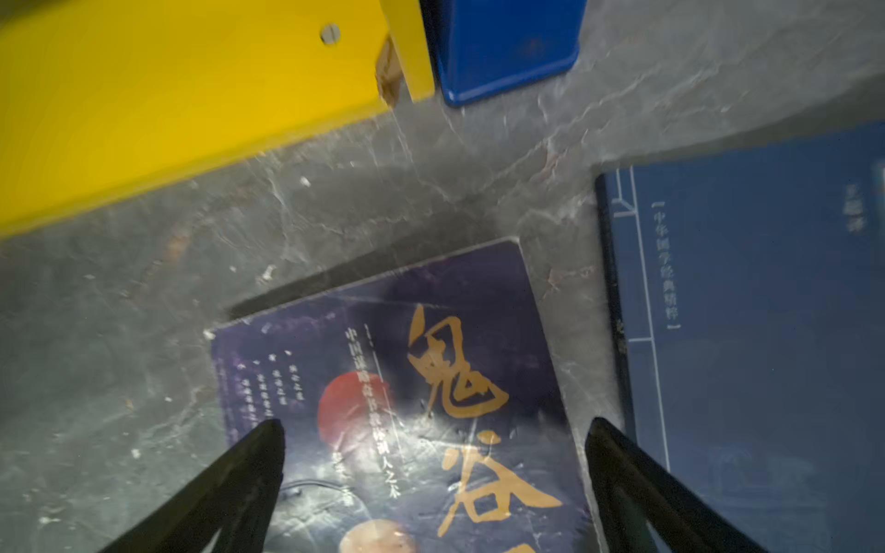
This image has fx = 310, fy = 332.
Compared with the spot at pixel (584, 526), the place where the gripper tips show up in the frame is higher.
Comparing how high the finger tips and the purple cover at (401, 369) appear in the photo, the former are lower.
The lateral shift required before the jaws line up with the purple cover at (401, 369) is 1.5 centimetres left.
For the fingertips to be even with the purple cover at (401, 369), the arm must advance 3.5 centimetres.
